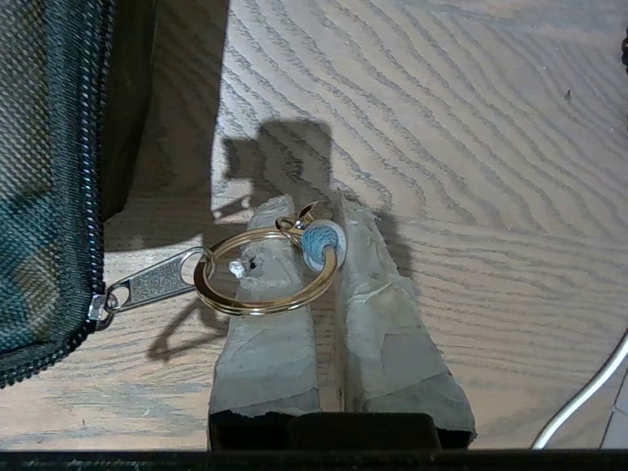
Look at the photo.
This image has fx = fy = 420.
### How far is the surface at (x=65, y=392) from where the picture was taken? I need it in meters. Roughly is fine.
0.26 meters

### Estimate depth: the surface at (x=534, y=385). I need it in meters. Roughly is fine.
0.36 meters

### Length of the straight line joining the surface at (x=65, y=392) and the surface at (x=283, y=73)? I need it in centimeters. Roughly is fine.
25 centimeters

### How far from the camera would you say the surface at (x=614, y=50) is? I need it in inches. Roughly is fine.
12 inches

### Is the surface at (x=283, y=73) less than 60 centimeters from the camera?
yes

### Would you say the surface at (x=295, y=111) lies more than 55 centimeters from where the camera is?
no

